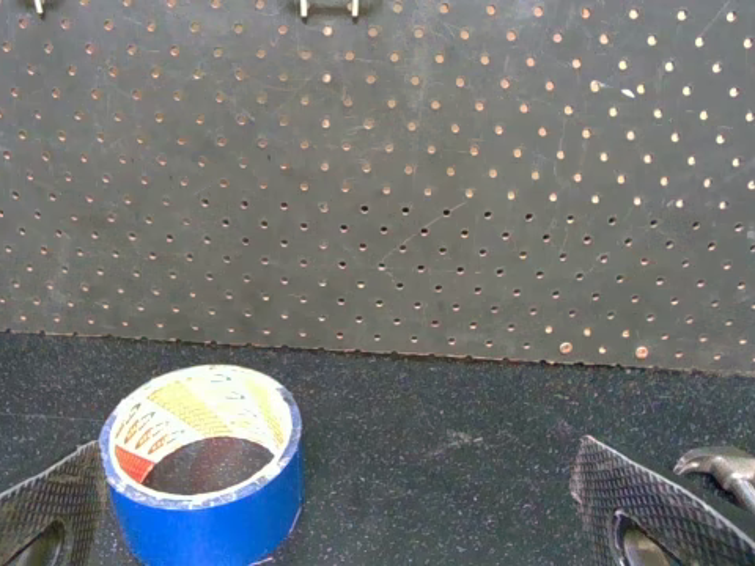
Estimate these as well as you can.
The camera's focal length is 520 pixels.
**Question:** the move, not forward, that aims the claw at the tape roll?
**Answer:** 4.8 cm left, 11.2 cm down

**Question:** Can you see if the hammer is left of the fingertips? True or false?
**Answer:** False

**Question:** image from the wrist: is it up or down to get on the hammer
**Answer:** Down

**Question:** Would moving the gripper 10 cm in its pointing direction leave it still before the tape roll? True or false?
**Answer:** False

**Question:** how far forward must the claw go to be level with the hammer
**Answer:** 12.1 cm

